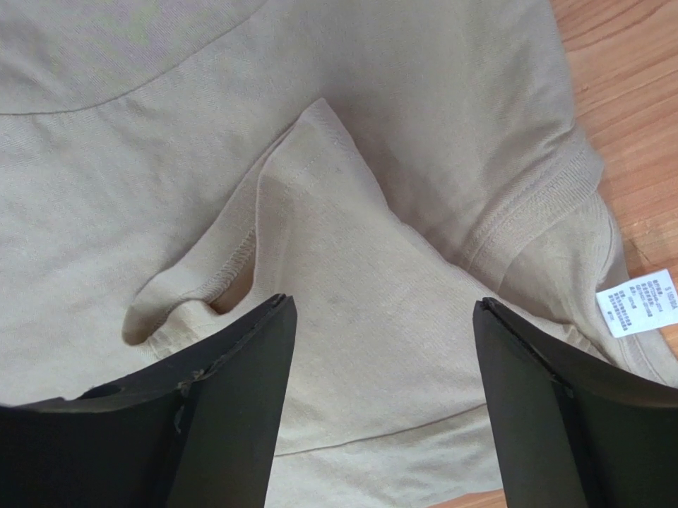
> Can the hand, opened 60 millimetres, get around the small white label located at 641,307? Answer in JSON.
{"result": true}
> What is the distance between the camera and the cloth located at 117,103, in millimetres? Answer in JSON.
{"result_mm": 180}
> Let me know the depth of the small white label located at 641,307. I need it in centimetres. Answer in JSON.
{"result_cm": 23.4}
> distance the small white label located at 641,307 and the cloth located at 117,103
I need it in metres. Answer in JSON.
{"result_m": 0.261}
